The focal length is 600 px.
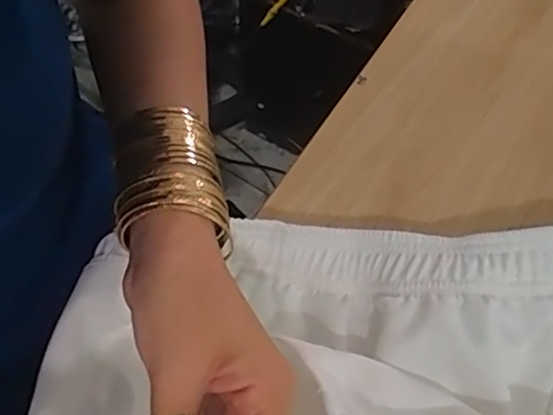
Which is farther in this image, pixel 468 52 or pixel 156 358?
pixel 468 52

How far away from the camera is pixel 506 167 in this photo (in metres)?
0.439

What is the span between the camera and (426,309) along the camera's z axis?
340 millimetres

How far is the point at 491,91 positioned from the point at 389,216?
0.484ft

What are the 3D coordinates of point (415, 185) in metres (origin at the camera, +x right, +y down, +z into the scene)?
(0.102, -0.016, 0.430)

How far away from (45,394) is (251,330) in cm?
15.0

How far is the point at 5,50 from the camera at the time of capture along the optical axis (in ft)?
0.672

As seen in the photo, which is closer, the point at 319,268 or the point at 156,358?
the point at 156,358

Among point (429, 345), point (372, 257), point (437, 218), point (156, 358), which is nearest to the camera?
point (156, 358)

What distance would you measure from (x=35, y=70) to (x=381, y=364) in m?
0.226

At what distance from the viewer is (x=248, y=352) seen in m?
0.243

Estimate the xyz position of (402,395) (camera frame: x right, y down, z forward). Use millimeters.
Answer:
(67, 99, 317)

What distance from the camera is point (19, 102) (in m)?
0.219

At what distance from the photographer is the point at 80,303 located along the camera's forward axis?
34.9 centimetres

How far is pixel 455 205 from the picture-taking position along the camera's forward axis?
1.385ft

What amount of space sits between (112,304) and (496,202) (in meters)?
0.270

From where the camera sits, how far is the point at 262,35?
1.149 metres

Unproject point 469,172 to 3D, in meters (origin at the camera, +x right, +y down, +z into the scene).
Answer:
(0.144, -0.026, 0.435)

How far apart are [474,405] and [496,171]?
0.597ft

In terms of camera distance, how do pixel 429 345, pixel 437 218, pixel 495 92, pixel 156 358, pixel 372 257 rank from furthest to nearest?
pixel 495 92 → pixel 437 218 → pixel 372 257 → pixel 429 345 → pixel 156 358

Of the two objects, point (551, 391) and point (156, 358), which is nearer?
point (156, 358)

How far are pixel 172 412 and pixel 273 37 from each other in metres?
0.996

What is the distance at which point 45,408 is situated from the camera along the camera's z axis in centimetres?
33.6
